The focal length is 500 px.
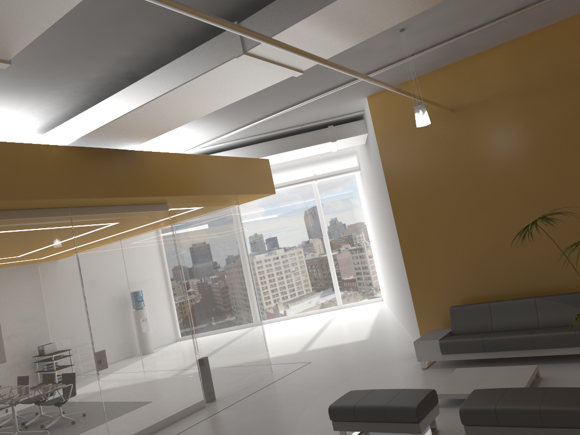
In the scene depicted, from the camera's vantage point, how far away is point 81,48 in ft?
16.5

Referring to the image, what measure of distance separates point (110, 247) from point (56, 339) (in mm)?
1463

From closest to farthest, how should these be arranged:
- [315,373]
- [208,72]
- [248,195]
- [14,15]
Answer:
1. [14,15]
2. [208,72]
3. [315,373]
4. [248,195]

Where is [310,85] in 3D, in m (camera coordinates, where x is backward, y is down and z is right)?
(-7.62, -2.00, 0.31)

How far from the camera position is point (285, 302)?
55.2ft

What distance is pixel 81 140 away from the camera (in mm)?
6474

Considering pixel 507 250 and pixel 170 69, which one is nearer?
pixel 170 69

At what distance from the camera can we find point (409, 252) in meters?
8.55

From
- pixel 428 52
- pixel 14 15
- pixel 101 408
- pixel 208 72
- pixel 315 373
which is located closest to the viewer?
pixel 14 15

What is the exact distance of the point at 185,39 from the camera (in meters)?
5.31

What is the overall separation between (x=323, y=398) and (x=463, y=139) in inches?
177

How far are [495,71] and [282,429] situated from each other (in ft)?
19.5

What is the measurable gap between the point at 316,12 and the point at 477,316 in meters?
5.26

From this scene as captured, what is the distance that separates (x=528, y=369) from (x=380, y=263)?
27.3 ft

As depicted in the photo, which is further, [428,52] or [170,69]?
[428,52]

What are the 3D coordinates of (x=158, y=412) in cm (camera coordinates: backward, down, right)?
(-720, 279, -189)

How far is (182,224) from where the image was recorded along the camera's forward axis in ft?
27.3

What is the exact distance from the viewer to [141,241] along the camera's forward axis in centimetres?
760

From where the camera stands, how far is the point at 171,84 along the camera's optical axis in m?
5.36

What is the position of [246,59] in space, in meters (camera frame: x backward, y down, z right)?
(-4.87, -1.54, -0.43)

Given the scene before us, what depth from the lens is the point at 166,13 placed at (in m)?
4.72

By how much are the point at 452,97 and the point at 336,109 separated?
212cm

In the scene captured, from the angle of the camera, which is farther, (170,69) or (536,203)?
(536,203)
